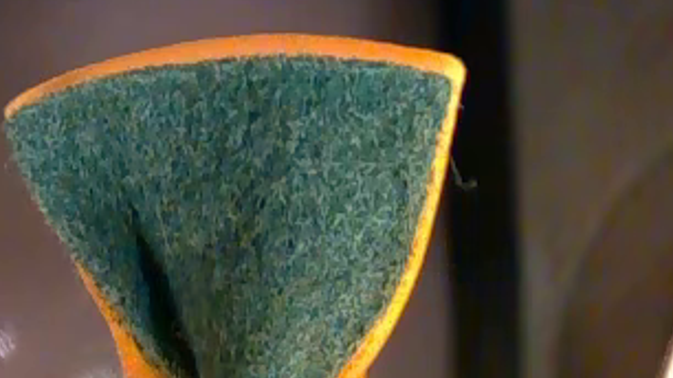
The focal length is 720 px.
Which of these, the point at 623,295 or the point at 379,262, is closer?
the point at 379,262

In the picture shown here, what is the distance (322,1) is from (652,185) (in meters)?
0.111

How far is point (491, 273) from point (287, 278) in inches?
5.33

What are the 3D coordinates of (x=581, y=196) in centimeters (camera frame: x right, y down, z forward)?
(7.0, 0.2, 21.6)

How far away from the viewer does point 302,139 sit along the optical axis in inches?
3.13

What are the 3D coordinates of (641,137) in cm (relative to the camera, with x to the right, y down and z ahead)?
(8.8, -1.5, 22.0)

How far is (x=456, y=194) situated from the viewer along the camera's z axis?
0.687 feet

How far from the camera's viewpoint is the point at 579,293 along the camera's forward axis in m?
0.213

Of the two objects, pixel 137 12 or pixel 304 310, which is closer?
pixel 304 310

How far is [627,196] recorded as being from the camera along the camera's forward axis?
0.217 m

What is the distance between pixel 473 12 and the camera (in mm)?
219

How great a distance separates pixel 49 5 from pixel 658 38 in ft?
0.603

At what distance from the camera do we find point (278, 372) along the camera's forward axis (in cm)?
8.3

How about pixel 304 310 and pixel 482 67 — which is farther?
pixel 482 67

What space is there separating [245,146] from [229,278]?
0.015 m

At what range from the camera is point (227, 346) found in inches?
3.19

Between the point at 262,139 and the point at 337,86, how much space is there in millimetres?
10

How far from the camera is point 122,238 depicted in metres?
0.081

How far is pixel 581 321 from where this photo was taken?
0.212m

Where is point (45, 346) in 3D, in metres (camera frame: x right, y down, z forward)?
(-0.083, 0.045, 0.196)

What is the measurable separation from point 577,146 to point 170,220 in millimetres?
165
